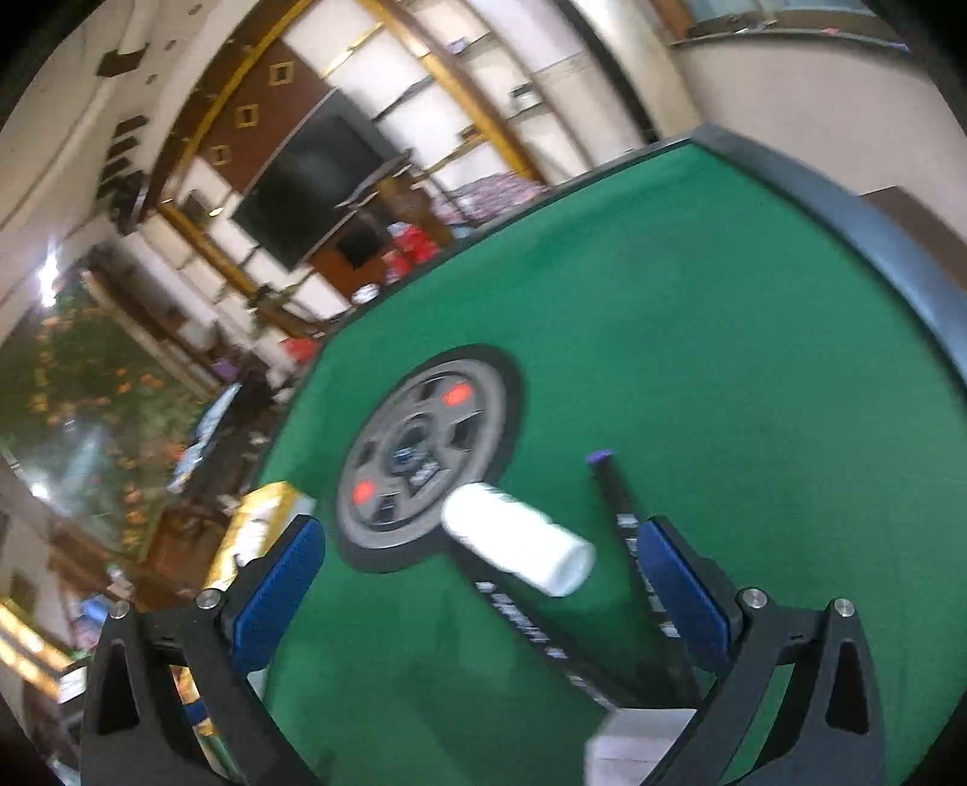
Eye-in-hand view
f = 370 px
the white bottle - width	36 mm.
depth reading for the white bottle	182 mm.
